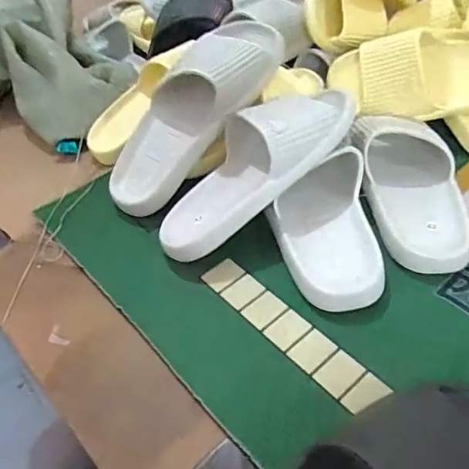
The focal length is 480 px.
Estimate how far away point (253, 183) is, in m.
0.494
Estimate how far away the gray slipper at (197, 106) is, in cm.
57.2
